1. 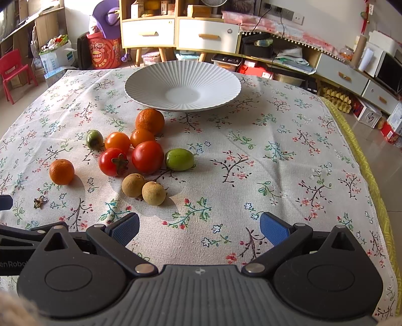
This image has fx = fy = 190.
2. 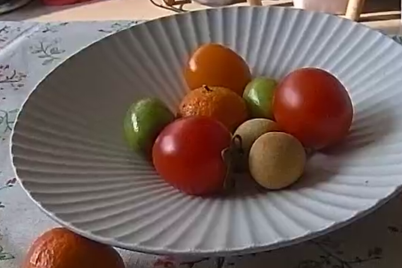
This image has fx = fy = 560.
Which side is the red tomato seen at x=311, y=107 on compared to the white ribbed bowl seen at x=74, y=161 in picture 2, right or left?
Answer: right
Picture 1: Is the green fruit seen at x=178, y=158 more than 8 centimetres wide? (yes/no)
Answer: no
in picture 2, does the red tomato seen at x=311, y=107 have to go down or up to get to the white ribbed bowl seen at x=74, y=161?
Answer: down
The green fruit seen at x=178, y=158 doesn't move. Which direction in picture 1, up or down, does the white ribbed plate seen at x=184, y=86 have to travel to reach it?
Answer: down
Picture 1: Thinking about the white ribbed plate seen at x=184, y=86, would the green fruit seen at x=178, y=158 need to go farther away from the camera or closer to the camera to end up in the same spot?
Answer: farther
